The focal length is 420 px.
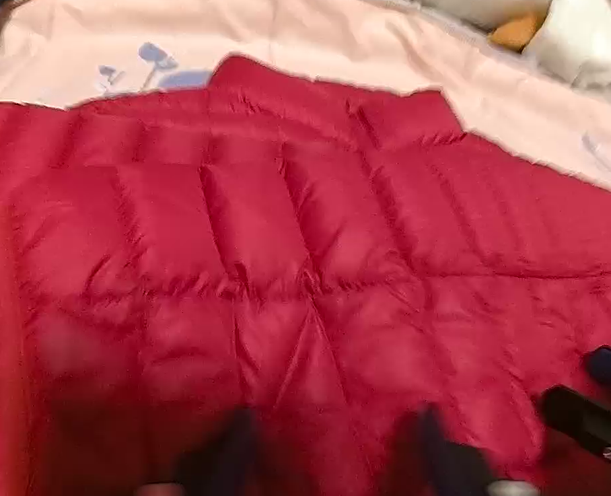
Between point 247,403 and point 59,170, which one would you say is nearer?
point 247,403

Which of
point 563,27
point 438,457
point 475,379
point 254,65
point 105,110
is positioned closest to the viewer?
point 438,457

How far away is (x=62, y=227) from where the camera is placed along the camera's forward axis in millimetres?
134

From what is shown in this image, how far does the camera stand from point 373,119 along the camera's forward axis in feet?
0.902

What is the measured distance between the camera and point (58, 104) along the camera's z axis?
260 mm

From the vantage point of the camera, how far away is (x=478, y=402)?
0.434 ft

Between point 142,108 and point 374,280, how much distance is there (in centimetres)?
16.3

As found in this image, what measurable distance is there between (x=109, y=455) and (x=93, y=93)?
10.78 inches

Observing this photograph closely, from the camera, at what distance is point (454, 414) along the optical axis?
5.01 inches

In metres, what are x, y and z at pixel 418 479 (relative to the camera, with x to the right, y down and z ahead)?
(0.035, 0.072, 0.112)

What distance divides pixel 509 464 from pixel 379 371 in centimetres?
6.2

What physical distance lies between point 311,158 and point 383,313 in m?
0.086

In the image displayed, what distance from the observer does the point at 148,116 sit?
207 millimetres

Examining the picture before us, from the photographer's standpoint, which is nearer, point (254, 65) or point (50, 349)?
point (50, 349)

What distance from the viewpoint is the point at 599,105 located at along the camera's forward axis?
0.507 metres

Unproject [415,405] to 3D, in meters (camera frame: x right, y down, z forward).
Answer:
(0.036, 0.051, 0.126)

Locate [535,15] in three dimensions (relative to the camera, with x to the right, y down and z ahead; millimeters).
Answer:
(334, -371, 488)

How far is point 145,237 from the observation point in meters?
0.142

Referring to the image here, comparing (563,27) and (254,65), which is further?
(563,27)

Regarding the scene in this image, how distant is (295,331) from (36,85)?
0.314 meters

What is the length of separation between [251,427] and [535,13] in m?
0.667

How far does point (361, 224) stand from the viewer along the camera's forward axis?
6.80 inches

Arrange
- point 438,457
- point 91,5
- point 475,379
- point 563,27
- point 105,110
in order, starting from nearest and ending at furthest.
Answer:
point 438,457 → point 475,379 → point 105,110 → point 91,5 → point 563,27
